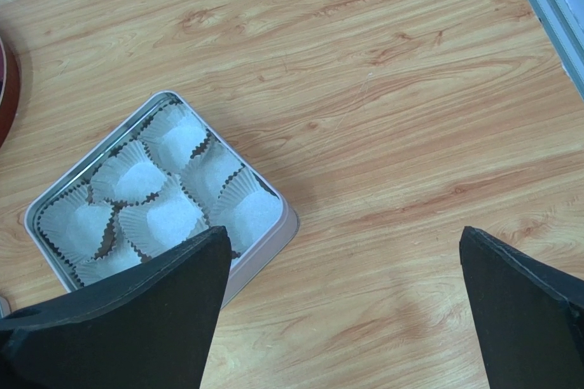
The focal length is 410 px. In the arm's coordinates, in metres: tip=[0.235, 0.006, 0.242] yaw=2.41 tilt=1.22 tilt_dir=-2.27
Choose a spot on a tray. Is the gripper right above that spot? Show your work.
Tray: pixel (162, 184)
Where the gripper would land: (374, 295)
Error right in the image ≈ -0.196 m
Error up in the image ≈ 0.101 m
Image right, in the arm's axes = (cos(yaw), sin(yaw)) = (cos(2.41), sin(2.41)) = (-0.744, 0.668)
Image up, in the arm's axes = (-sin(yaw), cos(yaw)) = (-0.668, -0.744)
Move = error right * image right + error up * image up = -0.196 * (-0.744, 0.668) + 0.101 * (-0.668, -0.744) = (0.078, -0.206) m
Target = tip + move = (0.235, 0.006) + (0.078, -0.206) = (0.313, -0.200) m
Length of the move = sqrt(0.078^2 + (-0.206)^2) = 0.220 m
Lined up (within 0.02 m)? 0.220 >= 0.02, so no
